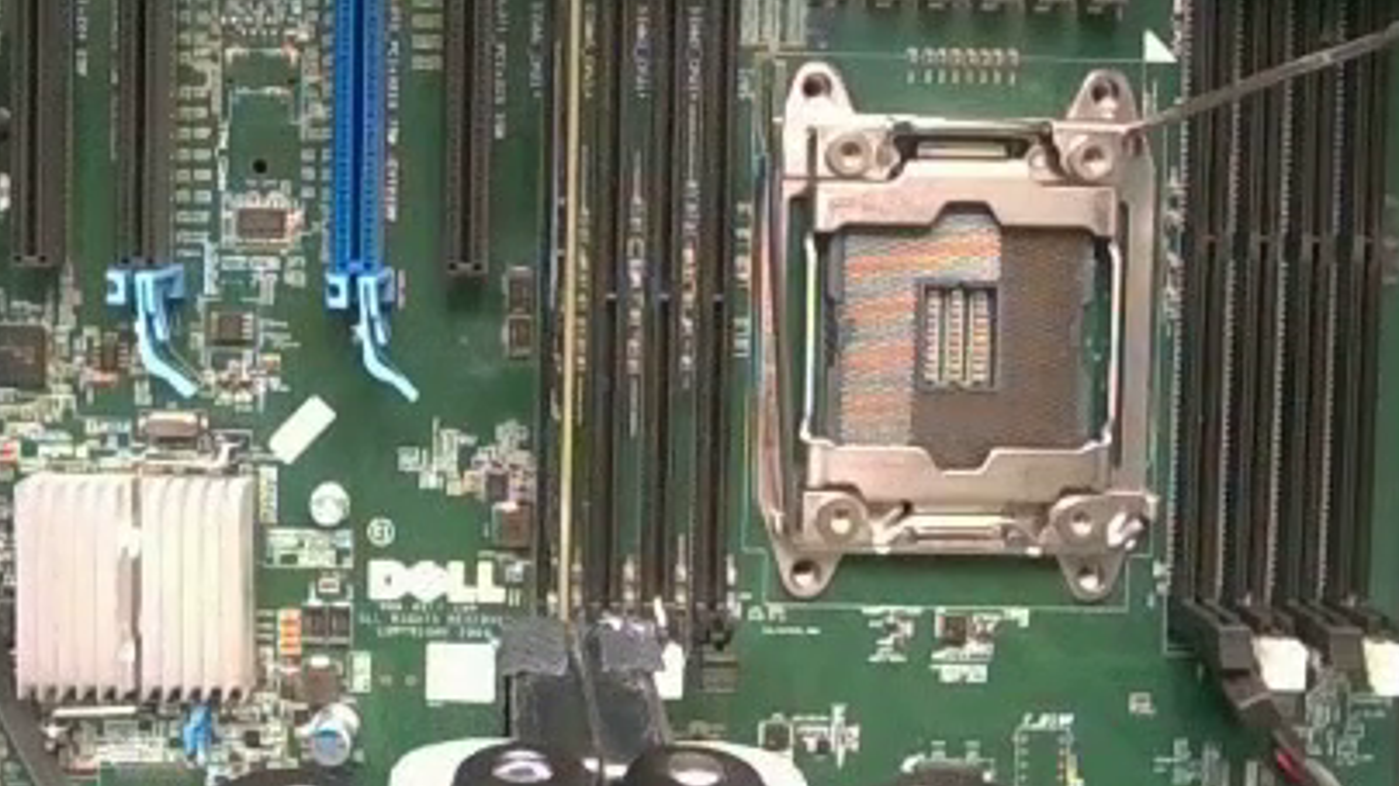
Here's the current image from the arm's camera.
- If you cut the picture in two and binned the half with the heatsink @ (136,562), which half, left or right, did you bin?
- Left
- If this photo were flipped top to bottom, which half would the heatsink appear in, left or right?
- Left
